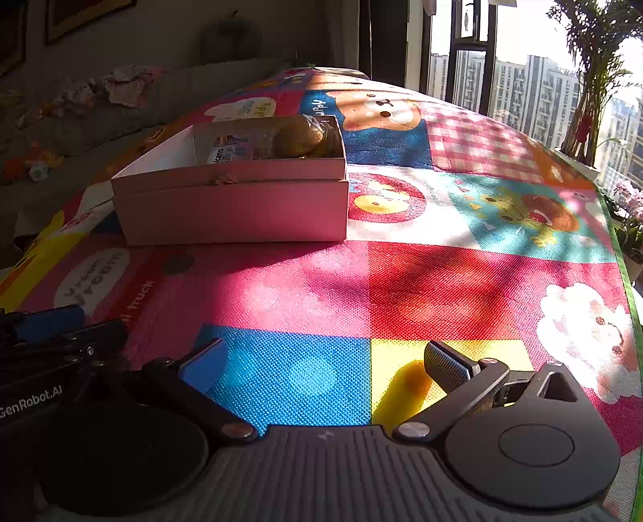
**Do you see a bright play mat anywhere? (Y/N)**
Y

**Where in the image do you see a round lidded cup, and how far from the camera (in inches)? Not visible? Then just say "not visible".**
not visible

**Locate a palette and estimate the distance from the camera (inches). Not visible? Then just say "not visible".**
not visible

